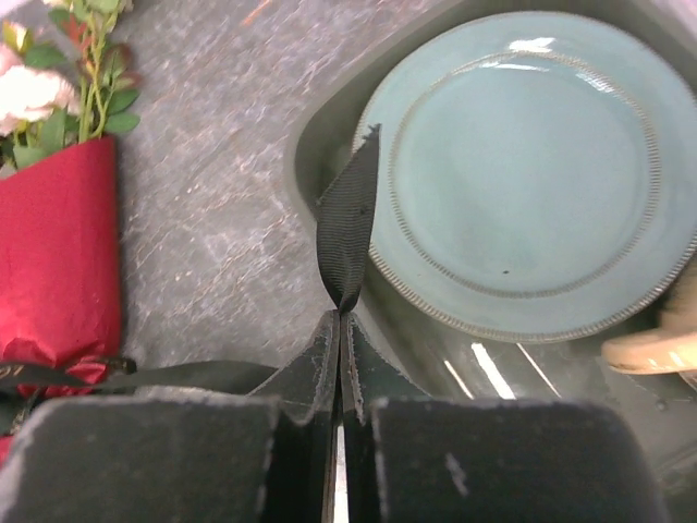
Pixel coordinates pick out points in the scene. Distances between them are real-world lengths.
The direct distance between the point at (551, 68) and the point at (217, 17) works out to 30.1 cm.
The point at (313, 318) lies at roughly 33.0 cm from the camera.
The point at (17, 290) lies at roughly 30.5 cm from the camera.
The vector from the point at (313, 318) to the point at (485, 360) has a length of 12.9 cm.
